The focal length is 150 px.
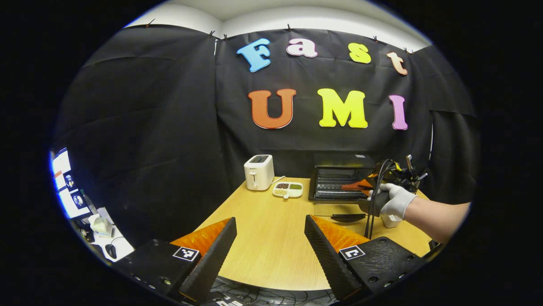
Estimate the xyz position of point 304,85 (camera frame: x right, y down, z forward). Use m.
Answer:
(0.211, -0.494, 0.817)

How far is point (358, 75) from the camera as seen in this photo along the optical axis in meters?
0.723

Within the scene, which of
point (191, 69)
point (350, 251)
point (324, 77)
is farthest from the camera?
point (324, 77)

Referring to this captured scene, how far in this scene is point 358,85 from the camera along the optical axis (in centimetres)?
74.0

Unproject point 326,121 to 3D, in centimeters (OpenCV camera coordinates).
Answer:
(34.0, -21.9, 82.7)

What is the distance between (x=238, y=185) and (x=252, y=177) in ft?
1.271

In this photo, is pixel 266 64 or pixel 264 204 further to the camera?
pixel 266 64

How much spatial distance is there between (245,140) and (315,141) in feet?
1.451

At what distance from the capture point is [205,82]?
0.740 meters

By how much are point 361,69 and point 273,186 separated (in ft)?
3.558

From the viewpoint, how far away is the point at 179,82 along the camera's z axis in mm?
594

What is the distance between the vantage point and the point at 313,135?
0.854 m

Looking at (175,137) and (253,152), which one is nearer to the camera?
(175,137)

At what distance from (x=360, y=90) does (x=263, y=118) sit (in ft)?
2.294

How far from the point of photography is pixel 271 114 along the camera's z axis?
34.86 inches

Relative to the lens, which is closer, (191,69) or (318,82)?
(191,69)

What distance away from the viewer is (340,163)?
55.4cm

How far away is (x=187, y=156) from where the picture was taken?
28.88 inches

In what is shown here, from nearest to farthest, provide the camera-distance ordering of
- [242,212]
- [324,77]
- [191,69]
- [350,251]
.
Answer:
[350,251], [242,212], [191,69], [324,77]

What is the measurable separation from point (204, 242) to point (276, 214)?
1.610 ft

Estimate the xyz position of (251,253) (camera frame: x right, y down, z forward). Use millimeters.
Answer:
(-60, 335, 325)

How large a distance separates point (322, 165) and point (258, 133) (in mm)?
506

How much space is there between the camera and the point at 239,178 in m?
1.027
